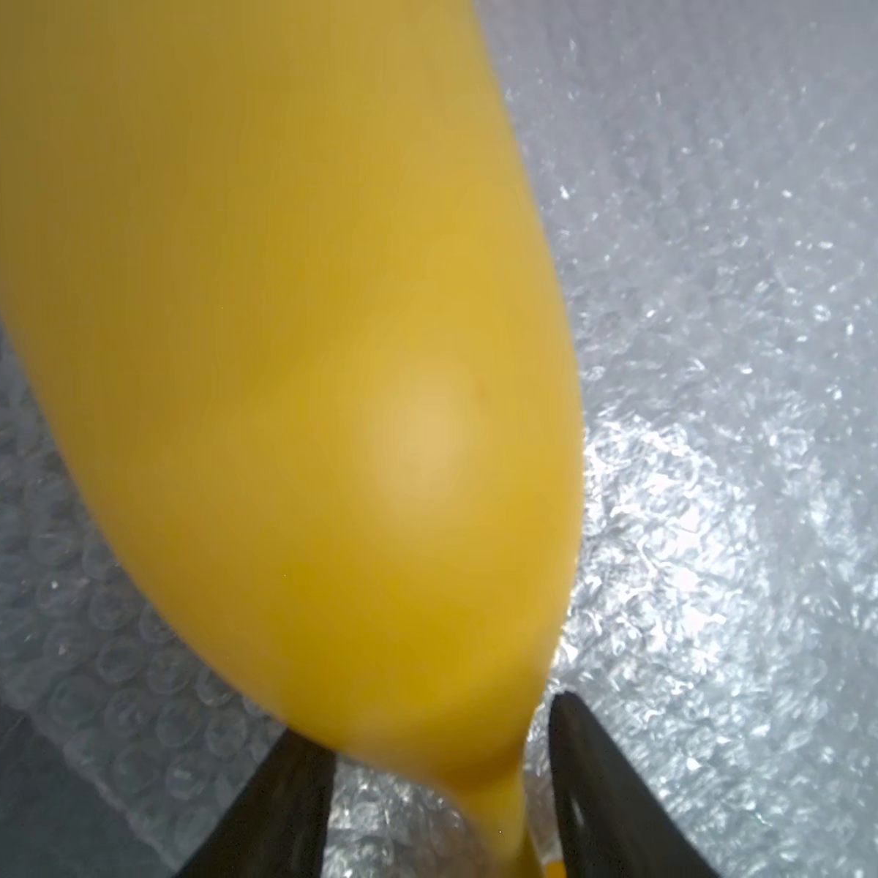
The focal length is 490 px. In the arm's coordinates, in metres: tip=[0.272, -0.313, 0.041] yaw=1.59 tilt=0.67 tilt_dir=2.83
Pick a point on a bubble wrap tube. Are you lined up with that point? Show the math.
Bubble wrap tube: at (843, 203)
Spot straight below the gripper: (414, 676)
Error right in the image ~ 0.142 m
Error up in the image ~ 0.133 m
Image right, in the arm's axes = (cos(yaw), sin(yaw)) = (cos(1.59), sin(1.59)) = (-0.019, 1.000)
Image up, in the arm's axes = (-sin(yaw), cos(yaw)) = (-1.000, -0.019)
Move = error right * image right + error up * image up = 0.142 * (-0.019, 1.000) + 0.133 * (-1.000, -0.019) = (-0.136, 0.139) m
Target = tip + move = (0.272, -0.313) + (-0.136, 0.139) = (0.136, -0.174) m
Distance to move = sqrt((-0.136)**2 + 0.139**2) = 0.194 m
Lined up (within 0.02 m)? 0.194 >= 0.02, so no
